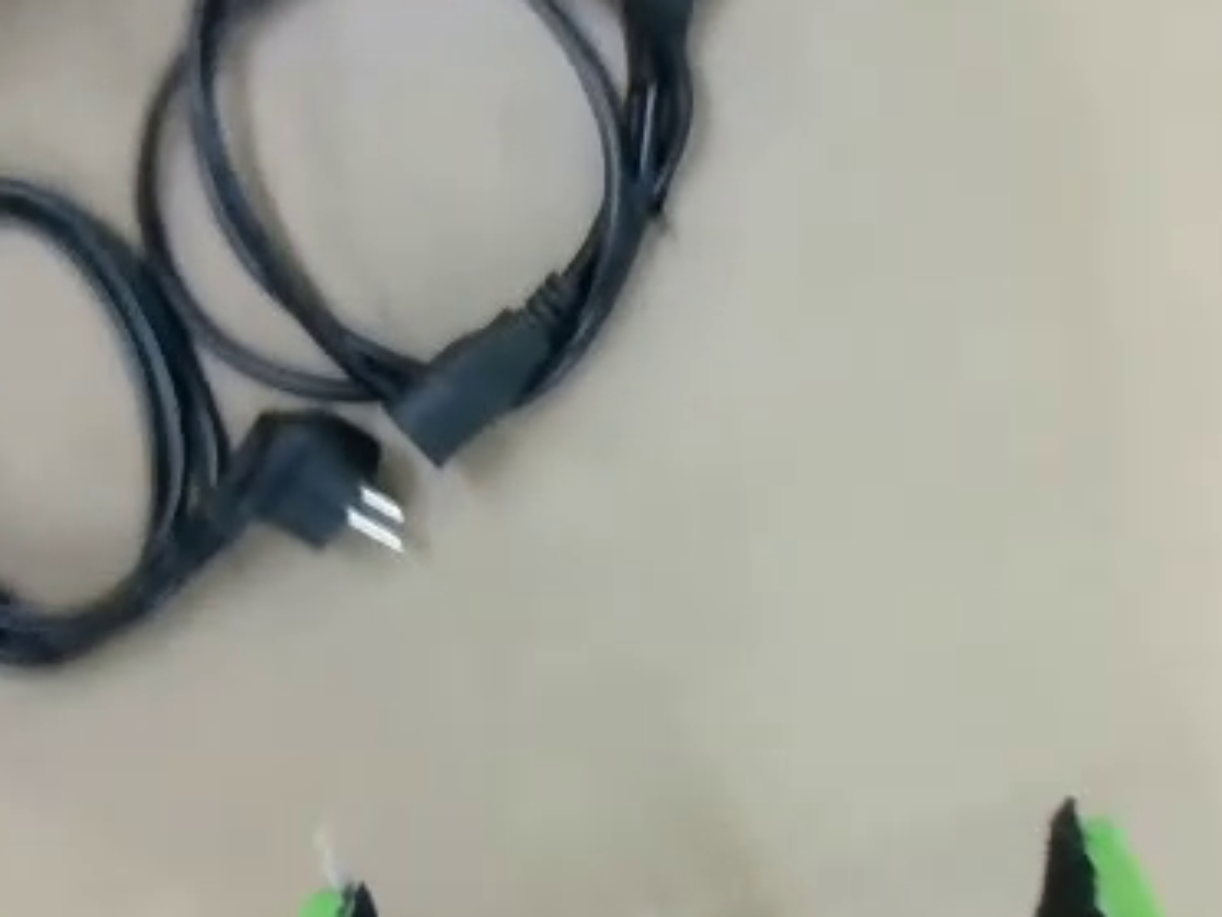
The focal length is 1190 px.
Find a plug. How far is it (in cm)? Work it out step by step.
Location: (307, 468)
Edge pixels: (231, 476), (373, 482)
Span in pixels = √((373 − 231)² + (482 − 476)²) = 142 px
True span ≈ 4.0 cm
Distance = focal length × true span / span in pixels = 1190 × 4.0 / 142 = 33.5 cm
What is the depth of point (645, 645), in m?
0.350
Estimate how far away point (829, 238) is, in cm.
31.1
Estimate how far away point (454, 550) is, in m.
0.353
